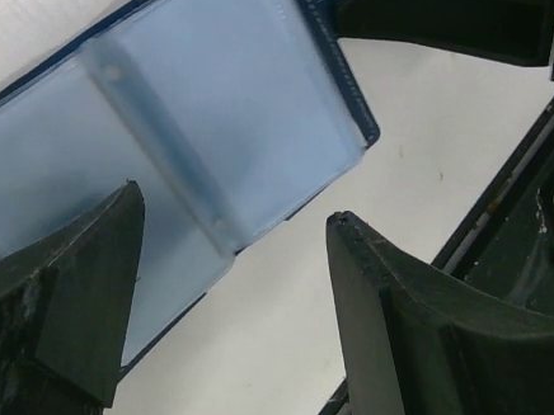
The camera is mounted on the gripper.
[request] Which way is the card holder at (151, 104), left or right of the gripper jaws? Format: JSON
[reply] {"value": "left"}
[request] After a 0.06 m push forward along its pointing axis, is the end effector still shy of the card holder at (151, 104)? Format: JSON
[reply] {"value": false}
